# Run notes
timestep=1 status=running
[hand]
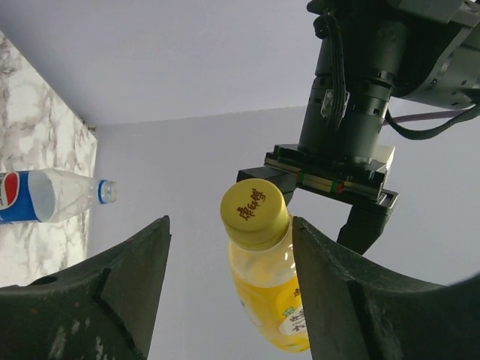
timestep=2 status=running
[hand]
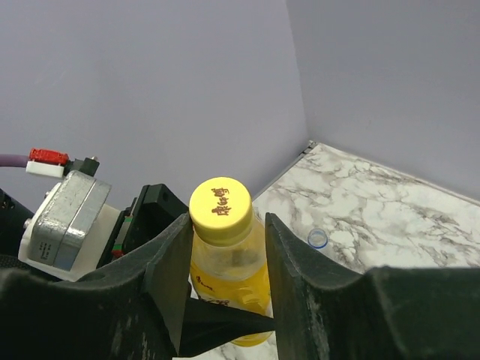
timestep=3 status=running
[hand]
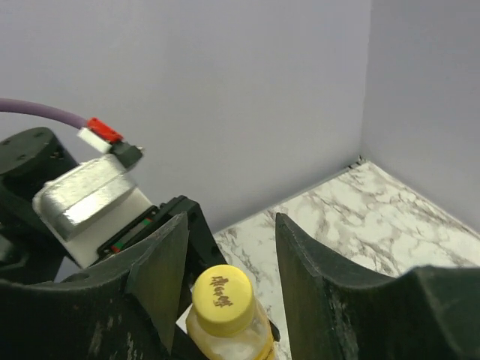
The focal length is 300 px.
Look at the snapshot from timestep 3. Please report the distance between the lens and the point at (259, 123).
around 70.7 centimeters

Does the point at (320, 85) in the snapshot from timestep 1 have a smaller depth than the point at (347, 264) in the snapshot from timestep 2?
yes

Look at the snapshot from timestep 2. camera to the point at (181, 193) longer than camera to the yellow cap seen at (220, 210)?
yes

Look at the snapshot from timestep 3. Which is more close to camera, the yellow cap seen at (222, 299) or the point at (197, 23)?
the yellow cap seen at (222, 299)

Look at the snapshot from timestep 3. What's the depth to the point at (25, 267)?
around 23.4 centimeters

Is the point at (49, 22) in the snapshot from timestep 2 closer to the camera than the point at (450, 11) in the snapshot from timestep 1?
no

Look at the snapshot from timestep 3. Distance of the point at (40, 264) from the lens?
around 24.6 centimeters

